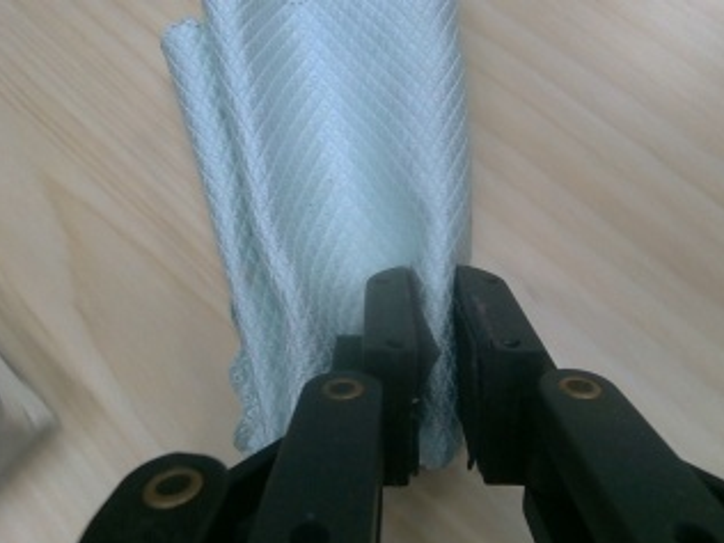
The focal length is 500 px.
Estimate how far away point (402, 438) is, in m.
0.074
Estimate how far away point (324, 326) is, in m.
0.097
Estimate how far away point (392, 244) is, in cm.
10.2
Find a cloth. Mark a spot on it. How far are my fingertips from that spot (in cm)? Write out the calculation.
Where the fingertips would meet: at (423, 304), depth ≈ 11.2 cm
Cloth: at (335, 147), depth ≈ 11.2 cm
Ahead = object depth - fingertip depth = 11.2 - 11.2 = 0.0 cm
Right of the fingertips ≈ -2.0 cm
Down from the fingertips ≈ -3.5 cm
Distance = √(ahead² + right² + down²) = √(0.0² + (-2.0)² + (-3.5)²) = 4.0 cm
